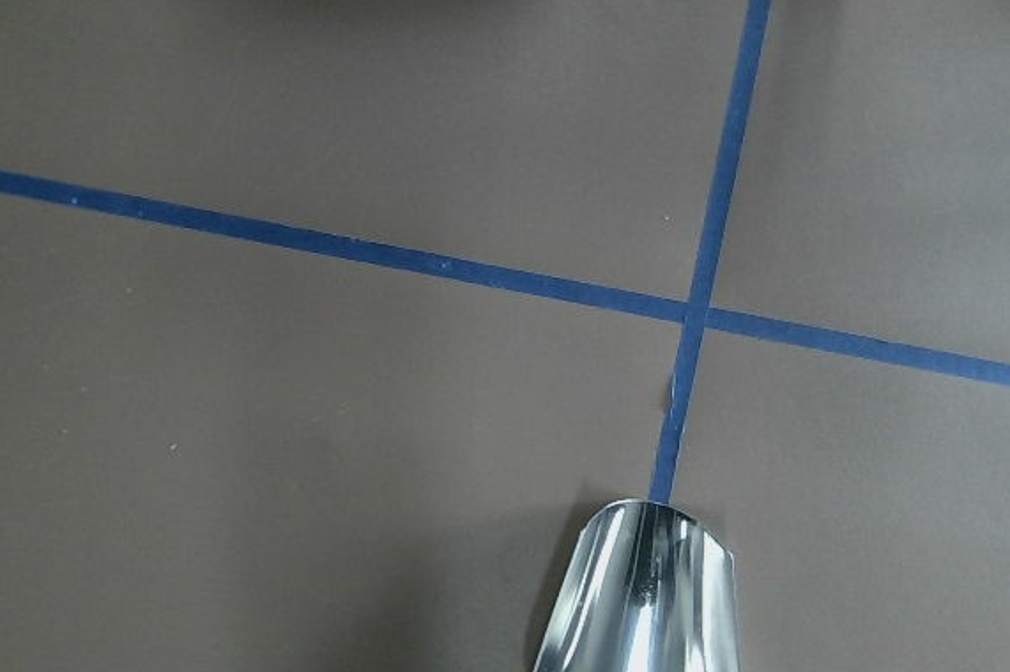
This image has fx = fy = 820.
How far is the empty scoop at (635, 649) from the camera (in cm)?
36.9
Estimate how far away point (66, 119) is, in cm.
36.6
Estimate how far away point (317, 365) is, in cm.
37.3
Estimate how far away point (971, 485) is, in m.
0.38
